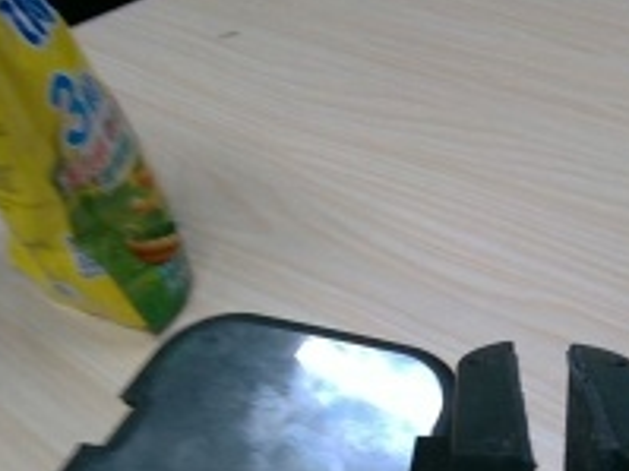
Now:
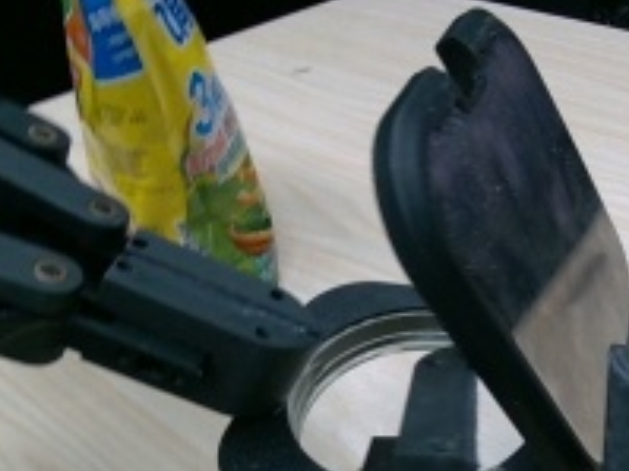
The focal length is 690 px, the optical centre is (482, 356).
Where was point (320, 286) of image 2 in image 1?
[235, 292]
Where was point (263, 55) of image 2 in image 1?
[189, 17]
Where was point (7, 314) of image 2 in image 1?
moved
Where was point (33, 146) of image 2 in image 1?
moved
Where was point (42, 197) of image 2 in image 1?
moved
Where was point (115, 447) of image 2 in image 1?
out of view
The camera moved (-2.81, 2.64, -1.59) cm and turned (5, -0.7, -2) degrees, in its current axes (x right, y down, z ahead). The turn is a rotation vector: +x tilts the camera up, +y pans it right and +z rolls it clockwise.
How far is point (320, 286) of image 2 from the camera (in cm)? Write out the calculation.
Match in image 1: (235, 292)
Lens distortion: small
With the camera's turn undone = (235, 292) rotated by (-5, 0.7, 2) degrees = (247, 344)
Disparity in x = 247 - 320 = -73 px
Pixels from centre = 247 - 482 = -235 px
Depth = (focal length * move right - pixels from centre * move ahead) / disparity = (690 * (-2.81) - (-235) * (-1.59)) / (-73) = (-1938.9 - 373.65) / (-73) = -2312.55 / (-73) = 31.7 cm
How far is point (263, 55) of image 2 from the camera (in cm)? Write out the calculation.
Match in image 1: (189, 17)
Lens distortion: small
With the camera's turn undone = (189, 17) rotated by (-5, 0.7, 2) degrees = (220, 81)
Disparity in x = 220 - 263 = -43 px
Pixels from centre = 220 - 482 = -262 px
Depth = (focal length * move right - pixels from centre * move ahead) / disparity = (690 * (-2.81) - (-262) * (-1.59)) / (-43) = (-1938.9 - 416.58) / (-43) = -2355.48 / (-43) = 54.8 cm
